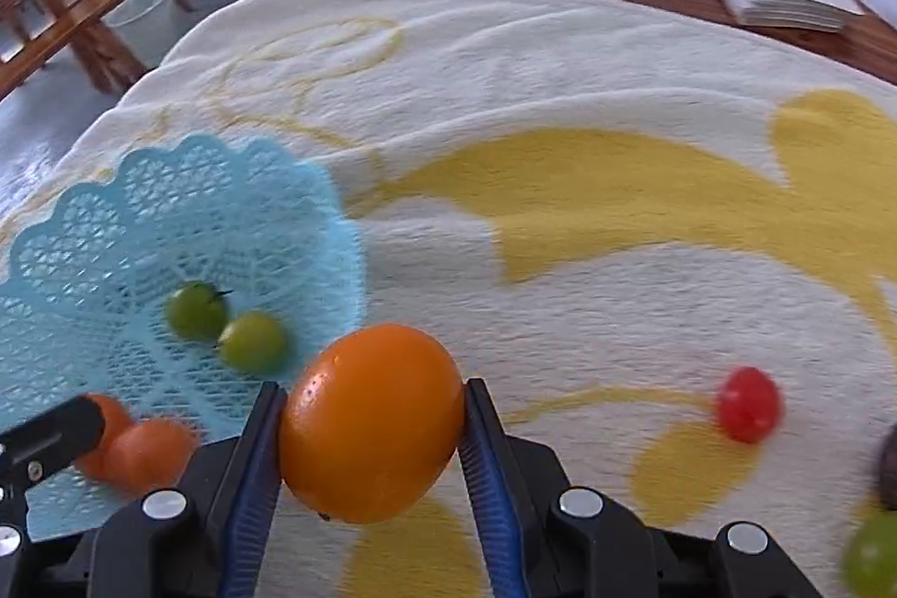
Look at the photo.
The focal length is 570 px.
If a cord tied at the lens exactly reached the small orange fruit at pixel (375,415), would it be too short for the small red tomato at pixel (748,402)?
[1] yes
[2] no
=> [1]
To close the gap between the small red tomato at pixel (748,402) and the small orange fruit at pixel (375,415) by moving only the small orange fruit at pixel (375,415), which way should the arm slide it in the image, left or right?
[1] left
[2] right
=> [2]
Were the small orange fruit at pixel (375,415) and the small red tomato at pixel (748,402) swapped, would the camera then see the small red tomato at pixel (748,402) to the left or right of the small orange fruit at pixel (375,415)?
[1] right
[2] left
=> [2]
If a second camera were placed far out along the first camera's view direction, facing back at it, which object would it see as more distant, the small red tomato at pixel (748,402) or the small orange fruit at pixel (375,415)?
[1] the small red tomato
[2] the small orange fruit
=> [2]
